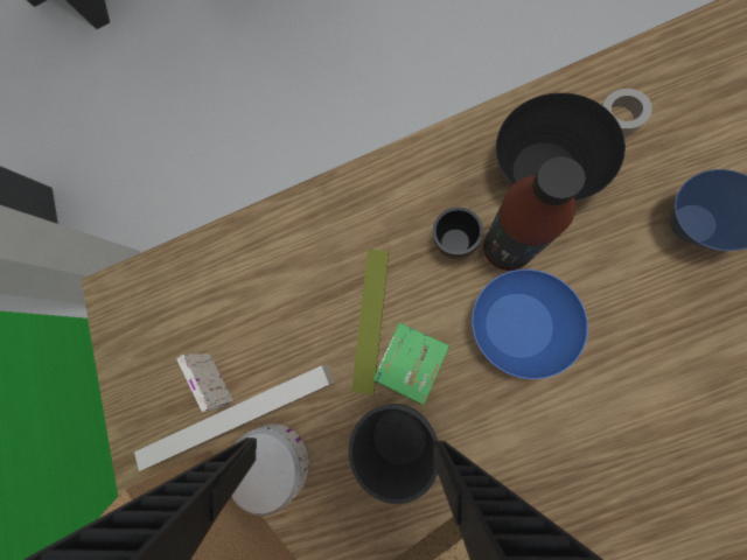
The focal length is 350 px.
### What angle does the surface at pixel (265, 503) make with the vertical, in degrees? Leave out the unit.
90

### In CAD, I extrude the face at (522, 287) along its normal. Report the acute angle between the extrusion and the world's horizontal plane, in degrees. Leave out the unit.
32

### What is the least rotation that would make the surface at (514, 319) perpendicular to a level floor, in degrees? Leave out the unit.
90

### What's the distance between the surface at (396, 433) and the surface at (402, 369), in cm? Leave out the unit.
7

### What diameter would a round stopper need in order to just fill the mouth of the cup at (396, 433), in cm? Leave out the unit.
8

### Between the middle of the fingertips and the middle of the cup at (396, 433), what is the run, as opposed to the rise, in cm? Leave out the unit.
5

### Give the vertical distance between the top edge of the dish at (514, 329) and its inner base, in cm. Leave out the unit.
4

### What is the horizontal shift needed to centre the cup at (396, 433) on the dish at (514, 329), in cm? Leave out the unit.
18

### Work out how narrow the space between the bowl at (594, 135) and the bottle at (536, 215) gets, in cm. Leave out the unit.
1

